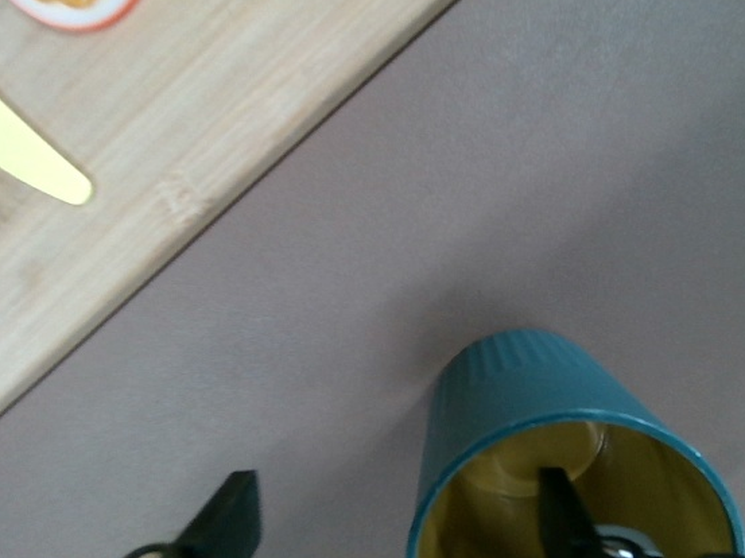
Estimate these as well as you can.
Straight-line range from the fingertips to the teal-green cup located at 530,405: 2.2 inches.
